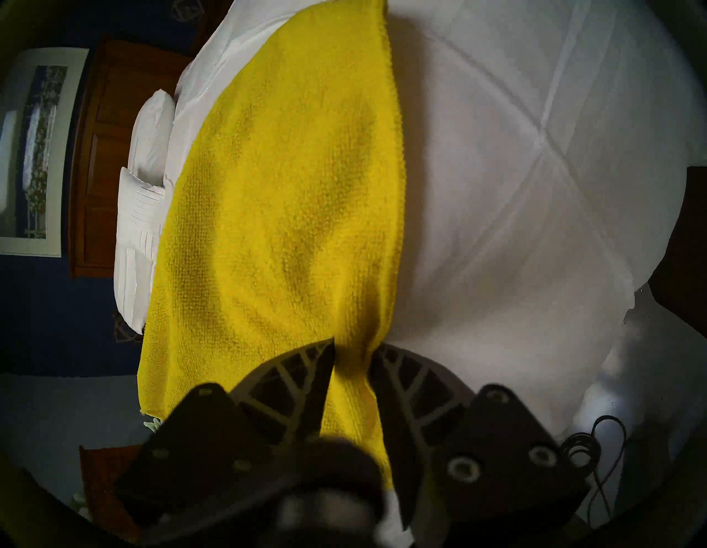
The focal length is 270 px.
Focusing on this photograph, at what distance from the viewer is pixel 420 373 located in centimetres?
8.7

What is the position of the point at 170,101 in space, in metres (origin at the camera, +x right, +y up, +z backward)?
(-0.793, 0.737, -1.036)

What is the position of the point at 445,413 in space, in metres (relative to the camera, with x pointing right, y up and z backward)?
(0.026, -0.039, -0.068)

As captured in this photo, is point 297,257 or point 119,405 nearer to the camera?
point 297,257

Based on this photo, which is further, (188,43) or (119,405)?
(119,405)

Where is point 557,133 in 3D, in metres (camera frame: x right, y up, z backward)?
(0.084, 0.054, -0.094)

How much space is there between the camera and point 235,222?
0.386 ft

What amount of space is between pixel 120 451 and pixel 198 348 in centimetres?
200.3

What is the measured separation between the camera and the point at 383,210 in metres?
0.09

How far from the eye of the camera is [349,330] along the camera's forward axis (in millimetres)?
104

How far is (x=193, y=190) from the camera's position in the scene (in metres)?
0.12

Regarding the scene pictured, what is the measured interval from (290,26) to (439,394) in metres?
0.15

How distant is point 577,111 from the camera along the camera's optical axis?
9.2cm

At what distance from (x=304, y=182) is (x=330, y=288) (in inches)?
1.62

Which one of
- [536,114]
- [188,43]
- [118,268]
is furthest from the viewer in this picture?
[188,43]

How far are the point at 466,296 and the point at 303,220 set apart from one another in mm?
74

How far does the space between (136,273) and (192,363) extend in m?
1.46

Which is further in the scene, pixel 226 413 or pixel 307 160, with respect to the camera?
pixel 307 160

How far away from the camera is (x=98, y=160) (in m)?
1.42

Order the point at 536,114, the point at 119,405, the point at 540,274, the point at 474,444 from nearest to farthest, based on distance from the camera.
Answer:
the point at 474,444, the point at 536,114, the point at 540,274, the point at 119,405

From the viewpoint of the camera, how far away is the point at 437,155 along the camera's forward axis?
0.302ft

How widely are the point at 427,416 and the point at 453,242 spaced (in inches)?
2.44

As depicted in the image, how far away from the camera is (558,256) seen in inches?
4.51
